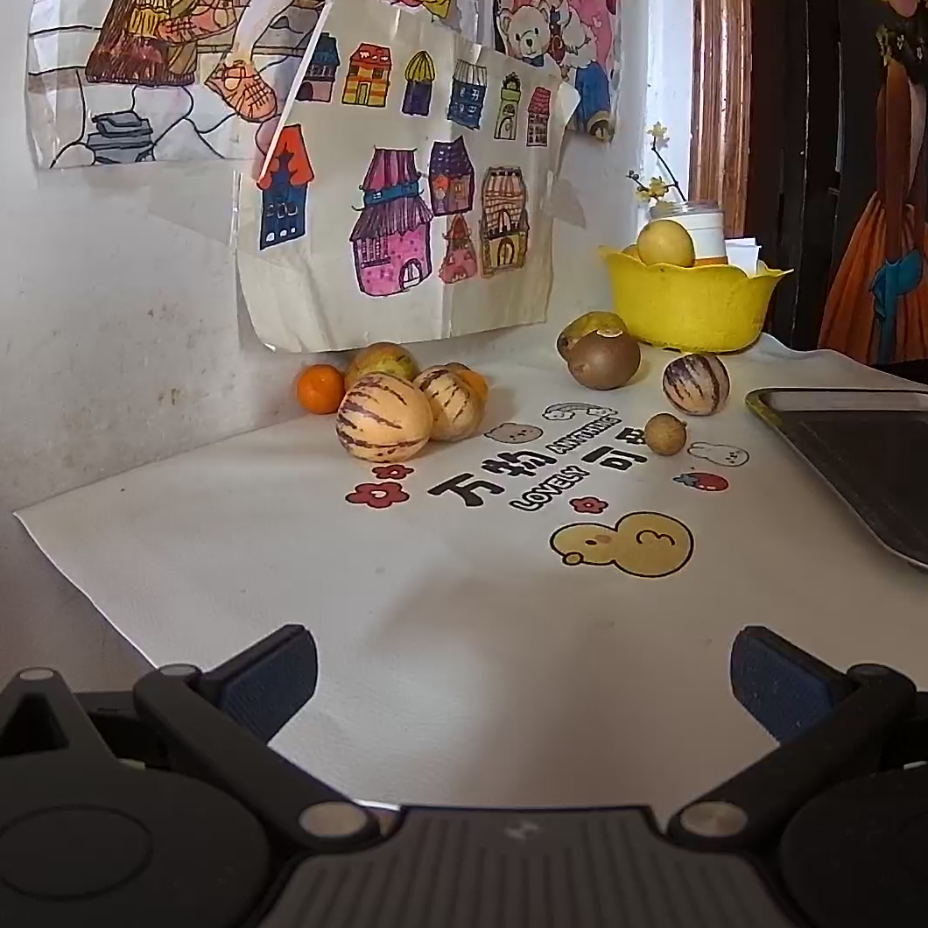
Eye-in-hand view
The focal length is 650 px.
Would it be correct to say the brown kiwi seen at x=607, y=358 sits farther from the lens than the striped melon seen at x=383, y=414?
A. no B. yes
-> B.
If I'm facing the camera, should I look to my right or left of the striped melon to find the brown kiwi?
A. left B. right
-> A.
Under the convention that brightness falls off with distance from the lens in a depth image, which object shows up more dimly, the striped melon or the yellow fruit seen at x=665, y=240?
A. the striped melon B. the yellow fruit
-> B.
Counting the brown kiwi and the striped melon, how many lie further left in the image than the striped melon: none or one?
A. one B. none
-> B.
If someone looks at a mirrored copy of this photo, which side, right or left, should they search for the yellow bowl seen at x=675, y=307?
A. left B. right
-> A.
If the screen darkens row by row starting at the top, which of the yellow fruit seen at x=665, y=240 or the striped melon goes dark first?
A. the yellow fruit B. the striped melon
-> A.
